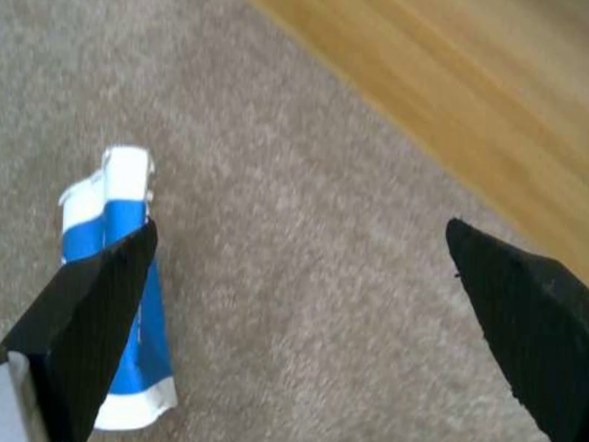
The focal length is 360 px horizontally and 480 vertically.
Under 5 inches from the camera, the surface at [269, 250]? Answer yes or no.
no
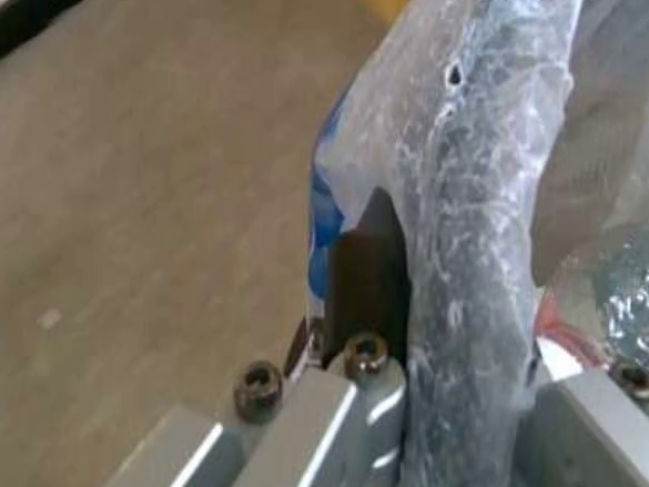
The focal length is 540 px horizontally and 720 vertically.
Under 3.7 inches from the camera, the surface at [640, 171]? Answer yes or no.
no
